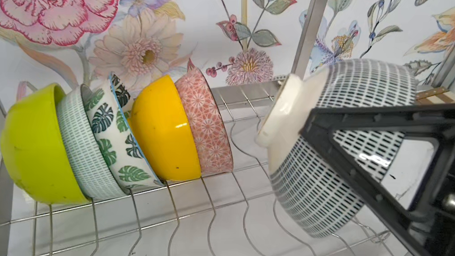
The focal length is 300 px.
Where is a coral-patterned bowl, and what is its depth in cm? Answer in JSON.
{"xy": [196, 95], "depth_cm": 29.5}
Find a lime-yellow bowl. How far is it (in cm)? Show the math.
Location: (31, 142)
Endpoints: (3, 158), (63, 144)
Apparent size = √((63 - 3)² + (158 - 144)²) = 62 px
Physical size ≈ 5.3 cm
Depth = focal length · physical size / apparent size = 300 · 5.3 / 62 = 25.6 cm
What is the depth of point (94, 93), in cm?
28.3
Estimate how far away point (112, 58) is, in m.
0.453
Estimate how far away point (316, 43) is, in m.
0.559
